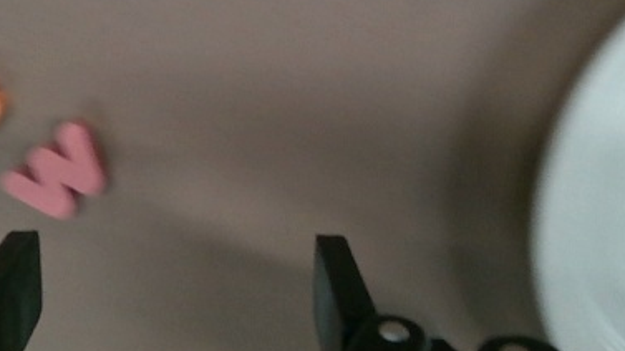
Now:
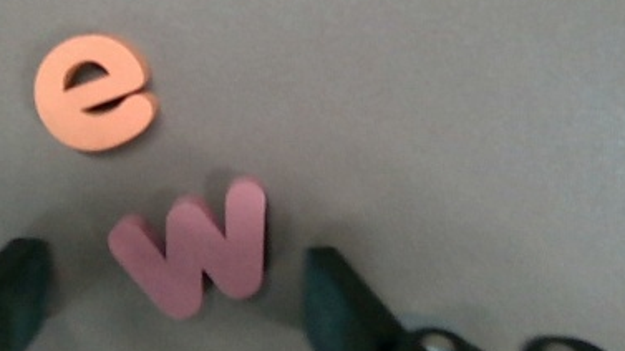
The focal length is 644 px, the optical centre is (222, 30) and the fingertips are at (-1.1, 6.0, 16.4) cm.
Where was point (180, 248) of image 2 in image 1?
[46, 176]
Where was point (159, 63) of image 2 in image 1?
out of view
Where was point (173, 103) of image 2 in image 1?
[15, 91]
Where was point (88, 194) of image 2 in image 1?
out of view
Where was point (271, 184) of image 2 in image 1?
[93, 120]
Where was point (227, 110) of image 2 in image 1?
[48, 84]
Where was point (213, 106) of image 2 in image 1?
[38, 85]
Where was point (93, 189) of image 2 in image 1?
out of view
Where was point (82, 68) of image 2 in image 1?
out of view
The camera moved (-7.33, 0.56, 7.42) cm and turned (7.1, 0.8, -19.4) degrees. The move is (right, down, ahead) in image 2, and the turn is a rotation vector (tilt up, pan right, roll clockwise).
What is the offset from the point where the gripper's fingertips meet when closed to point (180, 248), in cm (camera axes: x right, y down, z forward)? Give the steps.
Match in image 1: (46, 176)
Lens distortion: small
With the camera's turn undone = (46, 176) rotated by (-7.1, -0.8, 19.4) degrees = (-23, 190)
Disparity in x = -23 − 180 = -203 px
Pixels from centre = -23 − 222 = -245 px
Depth = (focal length × move right − pixels from centre × move ahead) / disparity = (644 × (-7.33) − (-245) × 7.42) / (-203) = (-4720.52 − (-1817.9)) / (-203) = -2902.62 / (-203) = 14.3 cm
Right of the camera = (x − centre x) × depth / focal length = (180 − 222) × 14.3 / 644 = -0.9 cm
Down from the camera = (y − centre y) × depth / focal length = (248 − 30) × 14.3 / 644 = 4.8 cm
From the fingertips = (right, down, depth) − fingertips = (-0.9, 4.8, 14.3) − (-1.1, 6.0, 16.4) = (0.2, -1.2, -2.1) cm
Between the fingers? maybe
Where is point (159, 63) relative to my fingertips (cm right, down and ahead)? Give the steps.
Match in image 1: out of view, so can't triangulate
Depth by eye ≈ 14.8 cm
Right of the camera = (x − centre x) × depth / focal length = (159 − 222) × 14.8 / 644 = -1.4 cm
Down from the camera = (y − centre y) × depth / focal length = (63 − 30) × 14.8 / 644 = 0.8 cm
From the fingertips = (right, down, depth) − fingertips = (-1.4, 0.8, 14.8) − (-1.1, 6.0, 16.4) = (-0.3, -5.2, -1.6) cm
Between the fingers? no
